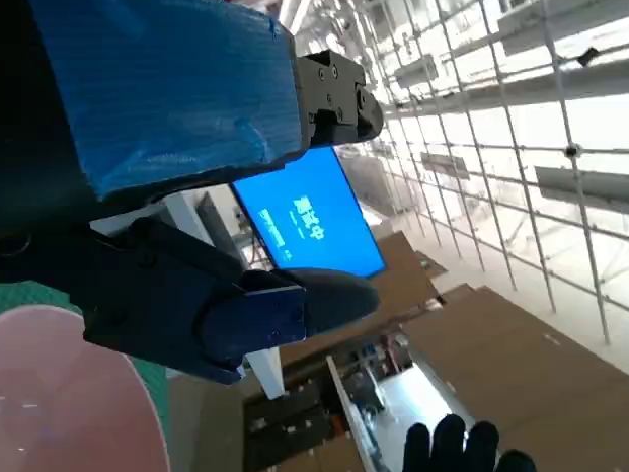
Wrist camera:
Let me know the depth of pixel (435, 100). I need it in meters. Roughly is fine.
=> 4.4
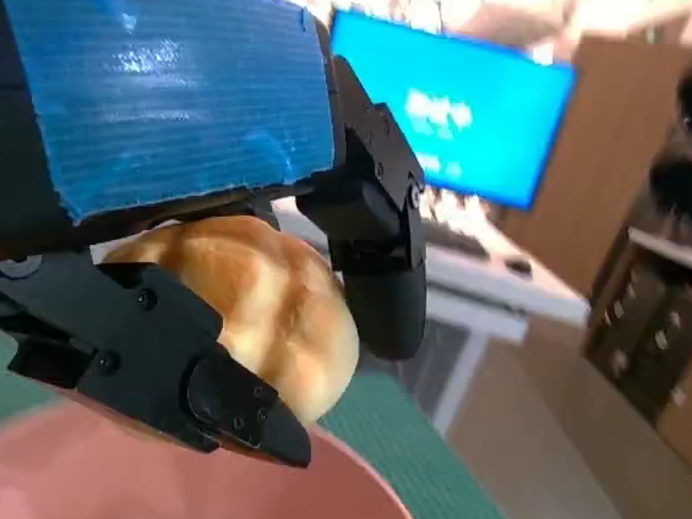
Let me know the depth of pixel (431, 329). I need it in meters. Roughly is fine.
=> 1.4
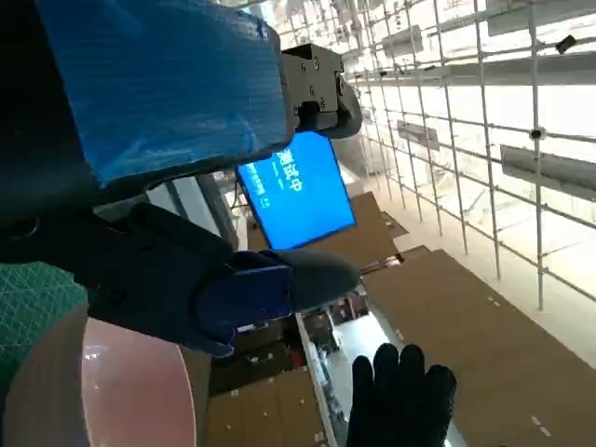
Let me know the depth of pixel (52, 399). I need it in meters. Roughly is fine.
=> 0.2
